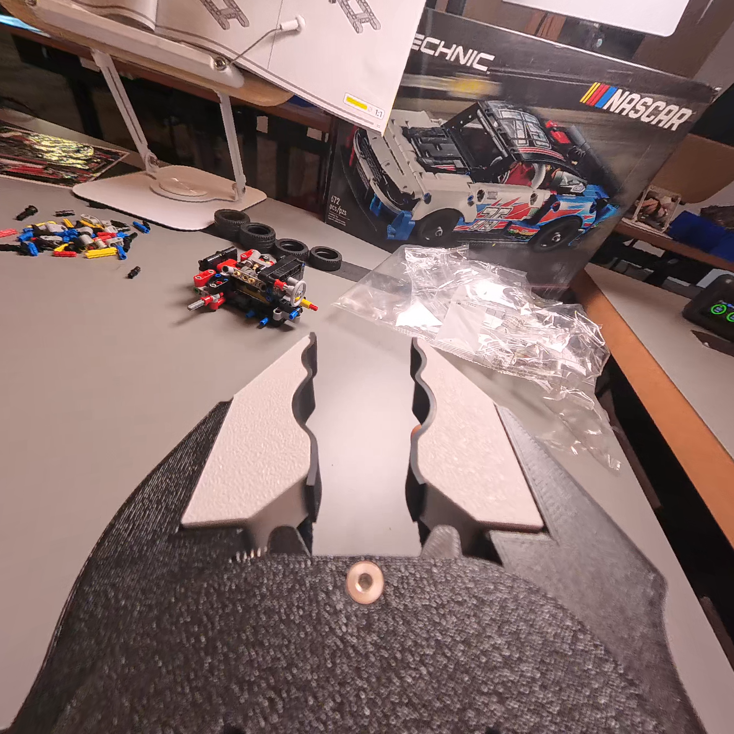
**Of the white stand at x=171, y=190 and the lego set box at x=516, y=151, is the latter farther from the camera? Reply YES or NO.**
NO

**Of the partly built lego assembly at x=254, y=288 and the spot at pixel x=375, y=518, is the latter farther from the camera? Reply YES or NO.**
NO

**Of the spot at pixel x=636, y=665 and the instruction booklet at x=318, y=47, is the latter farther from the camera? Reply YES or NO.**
YES

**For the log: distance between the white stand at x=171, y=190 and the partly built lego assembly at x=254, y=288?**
around 28.1 cm

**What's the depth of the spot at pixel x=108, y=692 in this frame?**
around 3.9 cm

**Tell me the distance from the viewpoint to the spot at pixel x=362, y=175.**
around 44.9 cm

